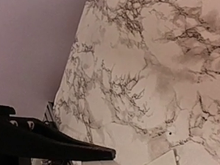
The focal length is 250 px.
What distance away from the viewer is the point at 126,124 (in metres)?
0.372

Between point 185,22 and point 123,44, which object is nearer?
point 185,22

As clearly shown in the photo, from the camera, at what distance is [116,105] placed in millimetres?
414

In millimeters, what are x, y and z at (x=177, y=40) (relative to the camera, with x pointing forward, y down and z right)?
(307, -51, 85)

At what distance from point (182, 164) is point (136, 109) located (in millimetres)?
121

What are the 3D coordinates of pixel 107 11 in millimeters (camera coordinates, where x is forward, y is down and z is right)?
(540, -155, -5)

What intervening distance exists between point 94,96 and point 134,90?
0.143 meters

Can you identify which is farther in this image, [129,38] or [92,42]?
[92,42]

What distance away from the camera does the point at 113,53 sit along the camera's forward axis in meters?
0.466

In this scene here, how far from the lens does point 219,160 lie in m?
0.215

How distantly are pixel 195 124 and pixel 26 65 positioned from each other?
2.010 ft

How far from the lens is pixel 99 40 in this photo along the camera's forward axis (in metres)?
0.543

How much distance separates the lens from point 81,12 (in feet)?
2.489

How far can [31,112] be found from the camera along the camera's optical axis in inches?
32.10

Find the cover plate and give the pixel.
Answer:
(163,164)

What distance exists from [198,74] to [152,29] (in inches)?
5.03

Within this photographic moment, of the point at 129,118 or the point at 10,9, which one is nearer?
the point at 129,118

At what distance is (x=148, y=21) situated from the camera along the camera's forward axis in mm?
378
